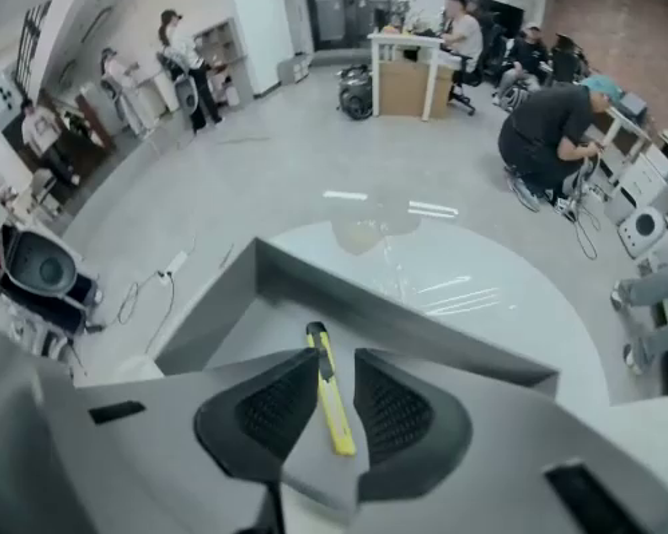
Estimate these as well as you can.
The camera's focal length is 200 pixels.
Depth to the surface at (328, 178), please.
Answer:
Approximately 1258 millimetres.
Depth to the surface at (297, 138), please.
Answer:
Approximately 1583 millimetres.
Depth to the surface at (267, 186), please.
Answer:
Approximately 1302 millimetres.
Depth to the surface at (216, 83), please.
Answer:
Approximately 1912 millimetres.
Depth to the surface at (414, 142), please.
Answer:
Approximately 1366 millimetres.
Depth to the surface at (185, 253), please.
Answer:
Approximately 1107 millimetres.
